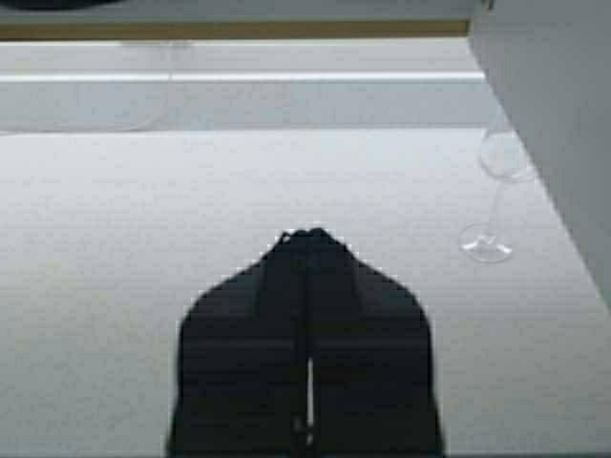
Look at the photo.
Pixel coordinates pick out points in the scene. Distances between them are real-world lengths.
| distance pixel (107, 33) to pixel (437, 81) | 50.2 cm. |
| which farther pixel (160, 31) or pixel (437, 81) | Pixel (437, 81). |
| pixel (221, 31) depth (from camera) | 53.3 cm. |
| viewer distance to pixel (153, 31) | 53.8 cm. |
